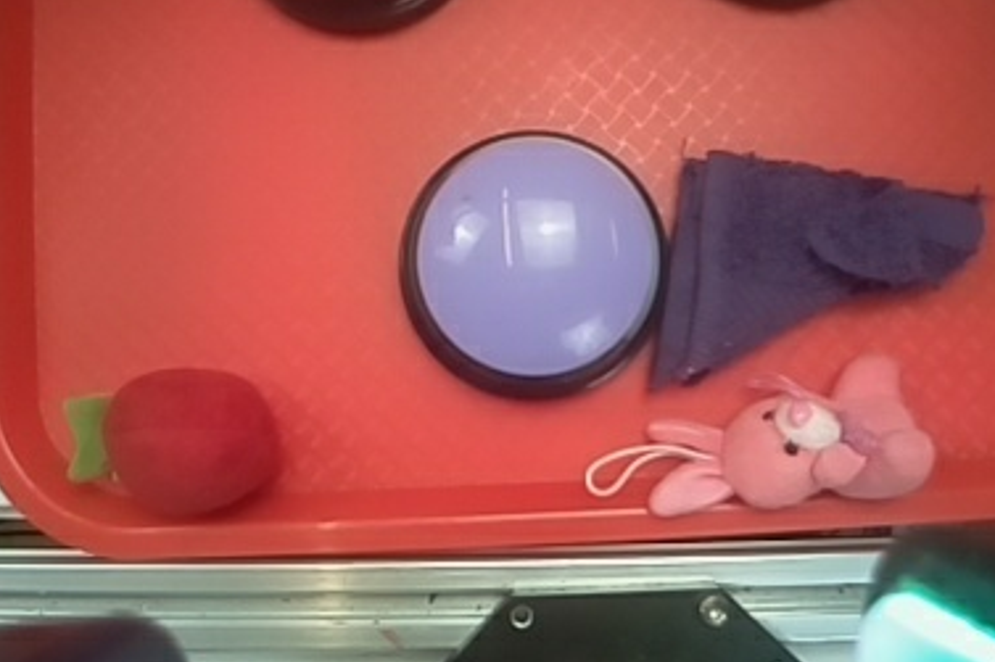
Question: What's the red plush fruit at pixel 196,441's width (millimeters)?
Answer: Around 42 millimeters, I'd say.

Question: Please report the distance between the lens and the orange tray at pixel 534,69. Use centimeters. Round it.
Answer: Around 29 centimeters.

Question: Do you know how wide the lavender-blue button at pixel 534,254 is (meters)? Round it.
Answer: 0.08 meters

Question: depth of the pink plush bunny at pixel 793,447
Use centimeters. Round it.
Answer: Roughly 26 centimeters.

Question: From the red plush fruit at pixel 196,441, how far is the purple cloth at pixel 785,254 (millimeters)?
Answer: Around 186 millimeters.

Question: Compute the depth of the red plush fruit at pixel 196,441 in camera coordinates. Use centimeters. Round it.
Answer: It's 24 centimeters away.

